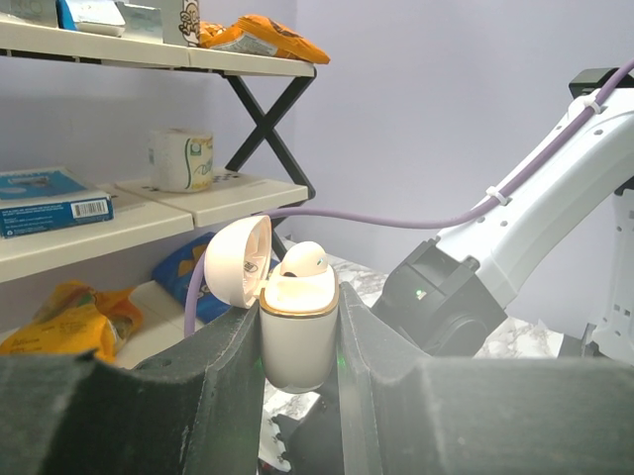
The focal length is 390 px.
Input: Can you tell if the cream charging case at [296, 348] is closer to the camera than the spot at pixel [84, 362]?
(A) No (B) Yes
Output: A
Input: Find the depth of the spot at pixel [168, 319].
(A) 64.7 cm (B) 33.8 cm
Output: A
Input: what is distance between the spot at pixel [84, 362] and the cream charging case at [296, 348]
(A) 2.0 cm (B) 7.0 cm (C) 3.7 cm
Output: B
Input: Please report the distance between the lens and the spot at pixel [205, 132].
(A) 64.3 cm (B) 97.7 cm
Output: A
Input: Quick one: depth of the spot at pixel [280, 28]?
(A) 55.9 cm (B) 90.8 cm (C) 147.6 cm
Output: A
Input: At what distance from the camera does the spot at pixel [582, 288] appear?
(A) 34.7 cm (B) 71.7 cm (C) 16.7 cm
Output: B
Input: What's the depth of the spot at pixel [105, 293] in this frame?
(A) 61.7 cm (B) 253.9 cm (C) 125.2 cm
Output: A
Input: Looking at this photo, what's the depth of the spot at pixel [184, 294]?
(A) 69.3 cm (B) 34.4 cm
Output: A
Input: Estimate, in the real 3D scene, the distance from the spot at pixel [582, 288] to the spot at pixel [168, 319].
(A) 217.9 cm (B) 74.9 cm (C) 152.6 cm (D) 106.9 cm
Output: B
